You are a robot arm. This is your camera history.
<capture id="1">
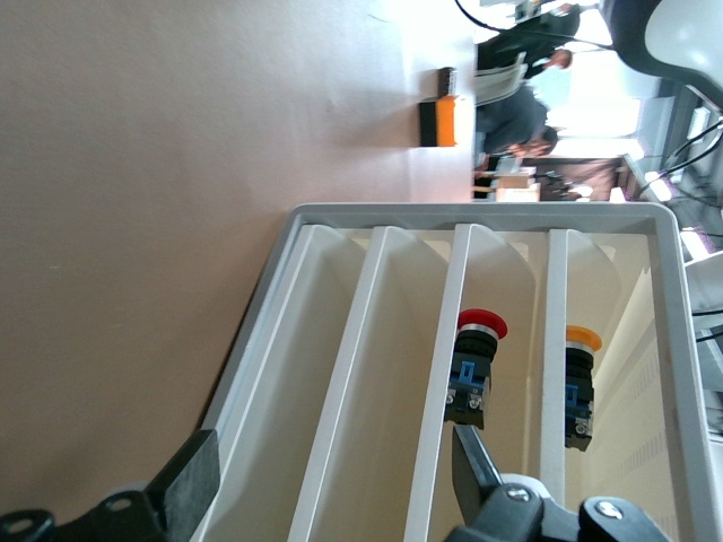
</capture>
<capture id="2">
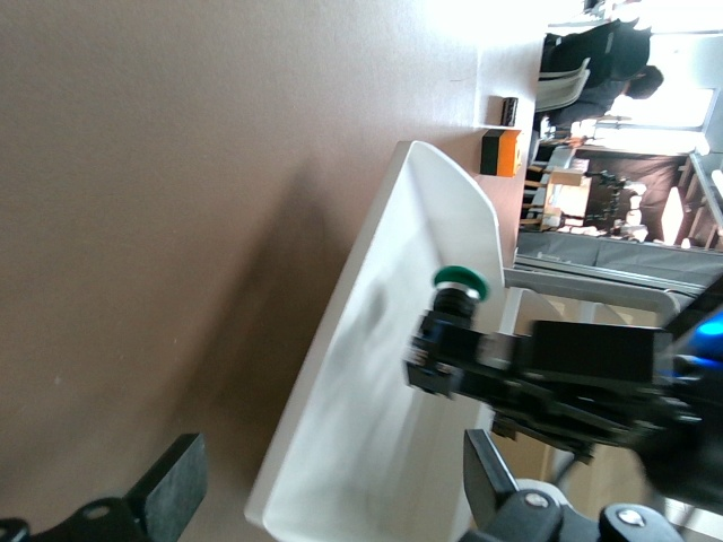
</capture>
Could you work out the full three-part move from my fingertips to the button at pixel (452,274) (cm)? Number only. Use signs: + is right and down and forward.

(7.9, -4.8, 18.6)

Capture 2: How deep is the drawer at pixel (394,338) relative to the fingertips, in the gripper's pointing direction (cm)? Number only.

20.8

